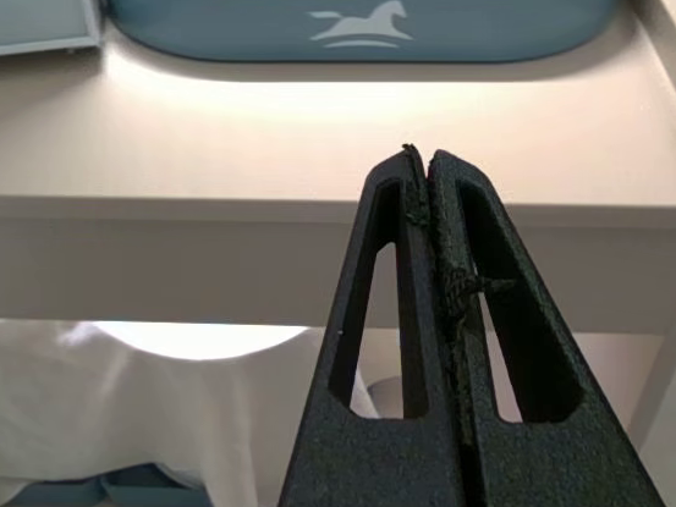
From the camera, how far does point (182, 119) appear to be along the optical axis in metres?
0.424

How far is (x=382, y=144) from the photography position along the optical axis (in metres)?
0.404

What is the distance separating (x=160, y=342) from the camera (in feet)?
2.053

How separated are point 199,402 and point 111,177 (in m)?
0.285

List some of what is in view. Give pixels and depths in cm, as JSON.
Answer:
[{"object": "white cloth", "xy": [39, 415], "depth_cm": 69.3}]

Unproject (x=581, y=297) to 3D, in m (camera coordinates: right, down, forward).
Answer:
(0.129, 0.023, 0.421)

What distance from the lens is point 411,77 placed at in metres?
0.450

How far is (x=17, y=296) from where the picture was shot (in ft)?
1.437

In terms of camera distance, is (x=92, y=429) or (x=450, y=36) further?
(x=92, y=429)

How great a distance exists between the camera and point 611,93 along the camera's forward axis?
433mm

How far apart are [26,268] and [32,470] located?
0.388 m

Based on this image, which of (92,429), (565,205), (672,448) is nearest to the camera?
(565,205)

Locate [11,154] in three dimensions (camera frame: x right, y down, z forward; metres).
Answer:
(-0.163, -0.050, 0.404)

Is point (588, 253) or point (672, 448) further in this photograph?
point (672, 448)

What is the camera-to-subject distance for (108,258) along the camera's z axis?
1.350ft

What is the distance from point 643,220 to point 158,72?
0.900 feet

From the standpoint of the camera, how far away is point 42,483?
30.28 inches

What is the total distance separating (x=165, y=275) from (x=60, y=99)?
0.115m
